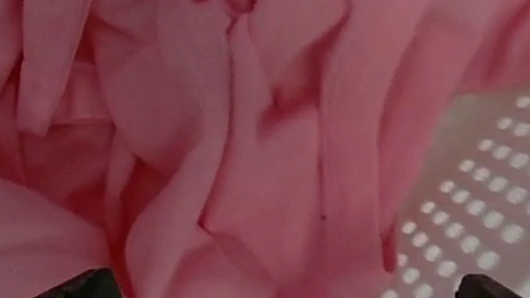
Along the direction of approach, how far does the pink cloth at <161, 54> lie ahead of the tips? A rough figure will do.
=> 9 centimetres
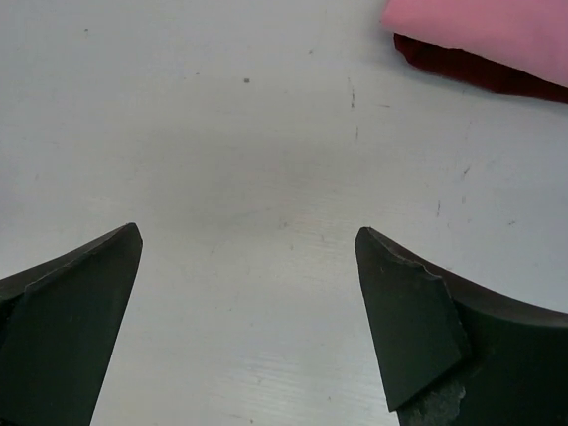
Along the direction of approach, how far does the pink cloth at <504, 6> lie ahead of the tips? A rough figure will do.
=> 24 centimetres
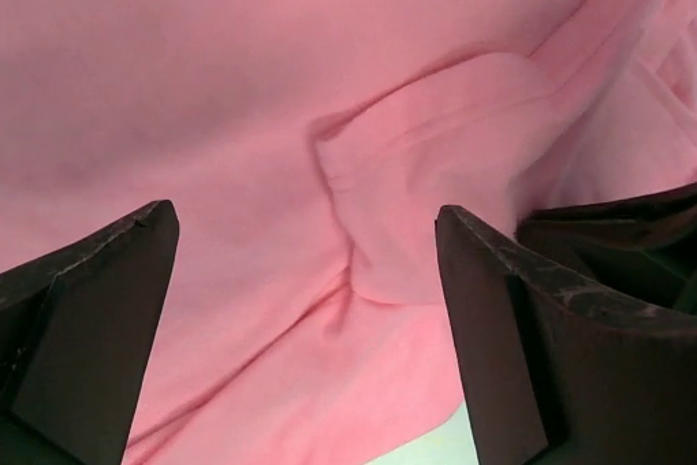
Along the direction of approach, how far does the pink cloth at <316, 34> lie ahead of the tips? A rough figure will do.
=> 9 centimetres
